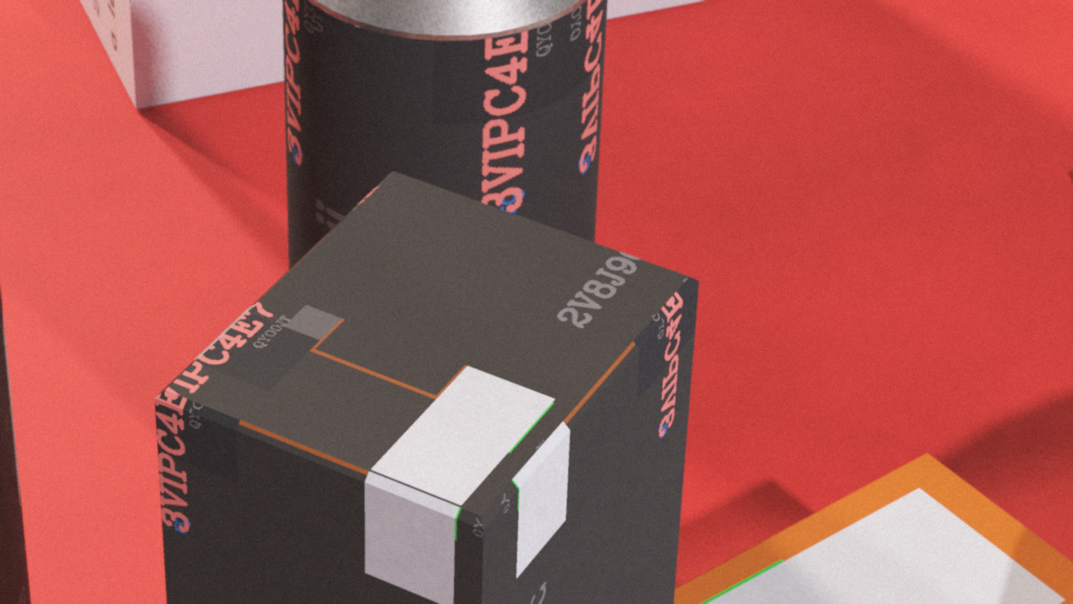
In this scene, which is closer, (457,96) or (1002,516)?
(457,96)

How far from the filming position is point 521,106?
48.9 cm

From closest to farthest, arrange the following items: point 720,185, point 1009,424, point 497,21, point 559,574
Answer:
point 559,574 → point 497,21 → point 1009,424 → point 720,185

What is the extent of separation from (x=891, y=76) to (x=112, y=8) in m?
0.18

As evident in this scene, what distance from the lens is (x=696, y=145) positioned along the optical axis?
26.89 inches

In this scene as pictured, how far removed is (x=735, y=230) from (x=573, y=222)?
14.9cm

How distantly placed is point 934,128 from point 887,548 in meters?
0.19

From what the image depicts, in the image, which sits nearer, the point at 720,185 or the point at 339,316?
the point at 339,316

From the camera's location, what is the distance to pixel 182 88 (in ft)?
2.25

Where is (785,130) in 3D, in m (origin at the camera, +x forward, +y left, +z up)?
(0.689, -0.056, 0.038)

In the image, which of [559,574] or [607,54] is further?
[607,54]

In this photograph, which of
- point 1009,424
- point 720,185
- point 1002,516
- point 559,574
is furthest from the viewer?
point 720,185

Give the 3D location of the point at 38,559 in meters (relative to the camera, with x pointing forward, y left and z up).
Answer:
(0.570, 0.092, -0.048)

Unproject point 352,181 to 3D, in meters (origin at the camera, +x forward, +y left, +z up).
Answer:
(0.499, 0.030, 0.020)

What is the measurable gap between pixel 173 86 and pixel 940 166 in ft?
0.56

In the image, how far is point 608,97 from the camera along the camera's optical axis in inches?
27.43

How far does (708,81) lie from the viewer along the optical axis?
2.307 ft

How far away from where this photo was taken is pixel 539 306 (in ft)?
1.04

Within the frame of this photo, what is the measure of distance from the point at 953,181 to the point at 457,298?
0.37 m

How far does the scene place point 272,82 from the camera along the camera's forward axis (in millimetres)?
696

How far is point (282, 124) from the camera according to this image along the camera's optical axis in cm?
68.4

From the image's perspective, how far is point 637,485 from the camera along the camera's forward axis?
0.33 meters

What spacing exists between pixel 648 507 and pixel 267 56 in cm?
37.4
